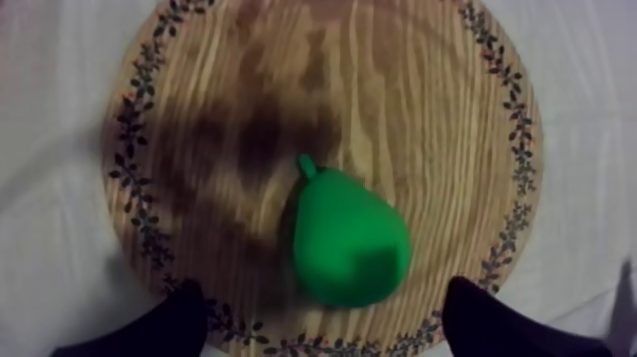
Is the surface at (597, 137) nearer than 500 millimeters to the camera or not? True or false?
true
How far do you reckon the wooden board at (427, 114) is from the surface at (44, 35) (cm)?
31.5 centimeters
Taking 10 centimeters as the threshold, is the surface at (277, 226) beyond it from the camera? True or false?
true
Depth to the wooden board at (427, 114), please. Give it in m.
0.249 meters
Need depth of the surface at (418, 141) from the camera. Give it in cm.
24.8 centimeters
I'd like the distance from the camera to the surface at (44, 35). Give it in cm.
22.4 centimeters
